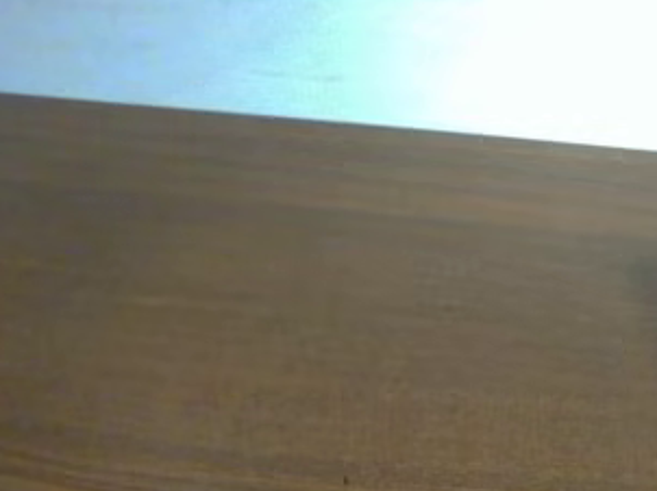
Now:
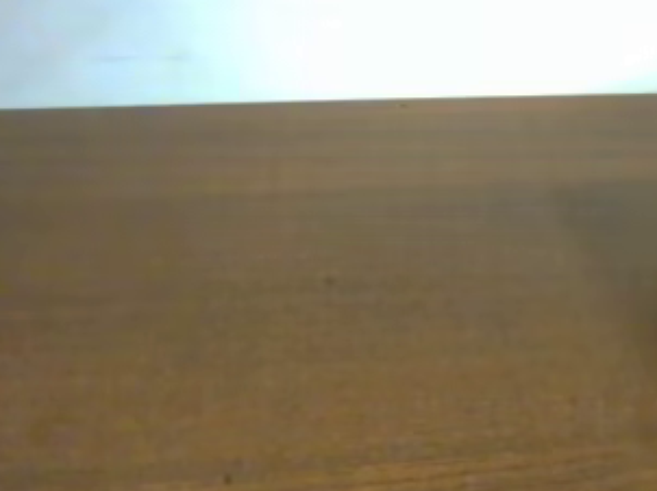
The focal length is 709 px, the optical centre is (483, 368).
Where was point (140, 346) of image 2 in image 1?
[277, 346]
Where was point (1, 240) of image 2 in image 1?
[164, 230]
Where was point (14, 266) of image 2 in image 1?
[173, 255]
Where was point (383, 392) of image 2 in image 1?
[488, 421]
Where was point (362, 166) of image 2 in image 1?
[485, 201]
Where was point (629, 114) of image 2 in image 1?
out of view
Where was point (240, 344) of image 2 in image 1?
[364, 357]
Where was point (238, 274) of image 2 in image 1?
[366, 291]
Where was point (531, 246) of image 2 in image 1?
[636, 301]
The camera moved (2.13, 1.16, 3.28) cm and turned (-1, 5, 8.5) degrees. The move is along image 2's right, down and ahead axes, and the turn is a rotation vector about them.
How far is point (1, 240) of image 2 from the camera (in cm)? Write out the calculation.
Match in image 1: (164, 230)
Lens distortion: too large to triangulate
Estimated depth ~ 42.0 cm
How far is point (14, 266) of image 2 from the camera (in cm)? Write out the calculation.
Match in image 1: (173, 255)
Lens distortion: too large to triangulate
Estimated depth ~ 40.2 cm
